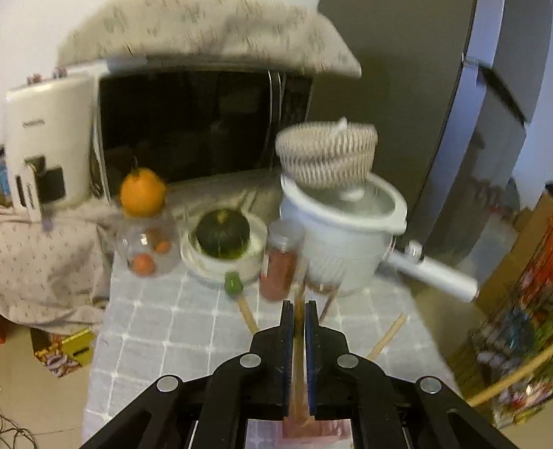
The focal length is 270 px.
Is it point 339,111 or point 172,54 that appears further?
point 339,111

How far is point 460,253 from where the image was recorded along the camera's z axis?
95.2 cm

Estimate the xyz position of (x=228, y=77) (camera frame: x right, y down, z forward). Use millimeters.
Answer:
(-96, -283, 448)

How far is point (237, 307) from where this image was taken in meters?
0.45

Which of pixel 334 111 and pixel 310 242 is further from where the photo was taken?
pixel 334 111

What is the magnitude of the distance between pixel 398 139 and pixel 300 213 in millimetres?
366

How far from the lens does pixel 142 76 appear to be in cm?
36.6

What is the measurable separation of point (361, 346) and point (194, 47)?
59.2 cm

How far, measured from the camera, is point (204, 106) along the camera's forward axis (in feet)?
1.51

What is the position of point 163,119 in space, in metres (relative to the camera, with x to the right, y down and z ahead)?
(-0.212, -0.196, 0.434)

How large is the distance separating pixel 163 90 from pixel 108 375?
476 millimetres

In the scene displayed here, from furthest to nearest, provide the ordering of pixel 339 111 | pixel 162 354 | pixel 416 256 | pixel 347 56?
pixel 339 111, pixel 347 56, pixel 416 256, pixel 162 354

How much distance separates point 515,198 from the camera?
1.68 m

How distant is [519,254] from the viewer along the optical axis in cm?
72.1

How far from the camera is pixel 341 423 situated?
218mm

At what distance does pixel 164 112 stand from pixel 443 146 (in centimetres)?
57.2

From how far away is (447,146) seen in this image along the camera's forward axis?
472mm

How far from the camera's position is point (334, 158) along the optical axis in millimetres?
389

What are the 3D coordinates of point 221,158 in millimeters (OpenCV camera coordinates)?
(-118, -140, 545)

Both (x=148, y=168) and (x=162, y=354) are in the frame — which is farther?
(x=148, y=168)

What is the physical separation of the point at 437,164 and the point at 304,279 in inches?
15.77

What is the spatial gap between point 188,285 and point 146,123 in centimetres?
31.2

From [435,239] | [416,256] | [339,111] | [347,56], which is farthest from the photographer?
[339,111]
